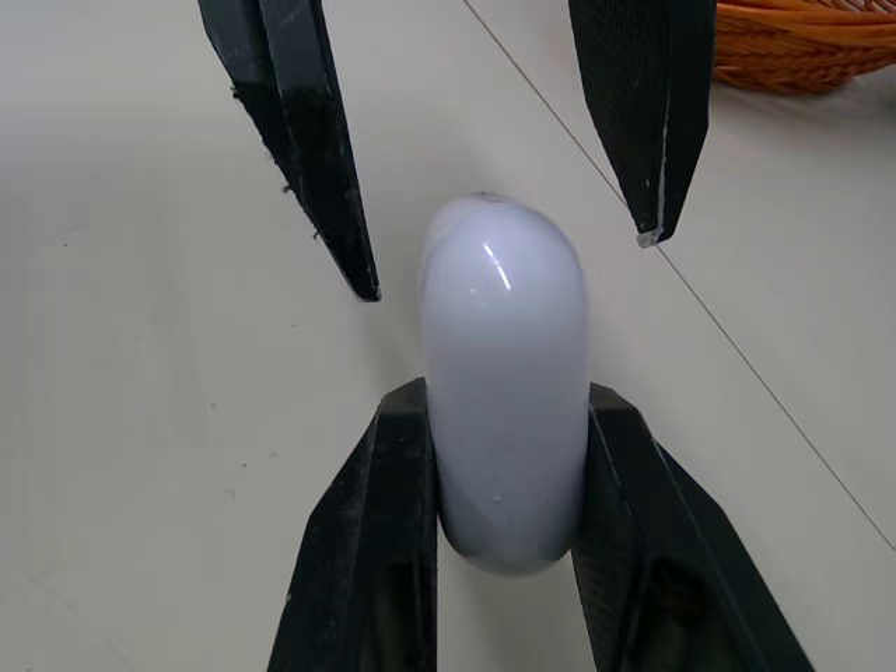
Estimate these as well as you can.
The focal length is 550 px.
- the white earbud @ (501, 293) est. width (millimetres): 20
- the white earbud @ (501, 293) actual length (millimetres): 50
